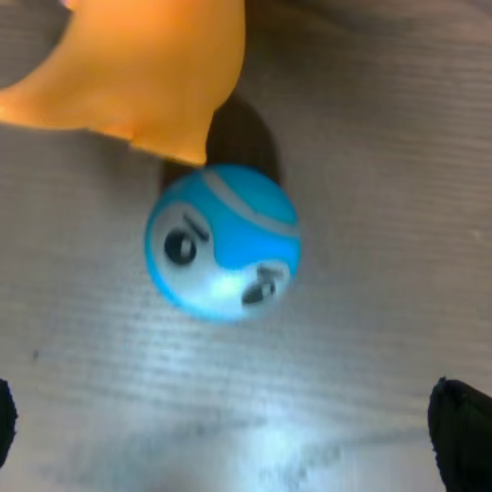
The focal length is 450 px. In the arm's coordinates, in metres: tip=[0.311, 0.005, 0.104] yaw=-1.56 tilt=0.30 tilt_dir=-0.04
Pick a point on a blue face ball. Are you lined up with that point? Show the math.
Blue face ball: pixel (223, 239)
Spot straight below the gripper: (210, 317)
Error right in the image ≈ 0.003 m
Error up in the image ≈ 0.029 m
Image right, in the arm's axes = (cos(yaw), sin(yaw)) = (cos(-1.56), sin(-1.56)) = (0.011, -1.000)
Image up, in the arm's axes = (-sin(yaw), cos(yaw)) = (1.000, 0.011)
Move = error right * image right + error up * image up = 0.003 * (0.011, -1.000) + 0.029 * (1.000, 0.011) = (0.029, -0.003) m
Target = tip + move = (0.311, 0.005) + (0.029, -0.003) = (0.340, 0.002) m
Length of the move = sqrt(0.029^2 + (-0.003)^2) = 0.029 m
Lined up (within 0.02 m)? 0.029 >= 0.02, so no
